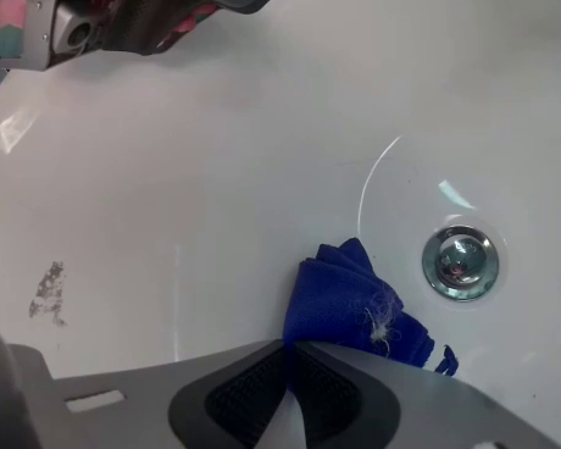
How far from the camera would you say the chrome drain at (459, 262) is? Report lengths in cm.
Approximately 11.6 centimetres.

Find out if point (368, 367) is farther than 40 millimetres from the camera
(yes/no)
Yes

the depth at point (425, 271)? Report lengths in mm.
133 millimetres or so.

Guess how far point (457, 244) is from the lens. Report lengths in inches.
It's 4.8 inches away.

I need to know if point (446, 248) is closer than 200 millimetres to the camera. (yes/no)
Yes

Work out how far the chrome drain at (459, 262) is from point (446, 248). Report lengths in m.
Just about 0.017 metres.

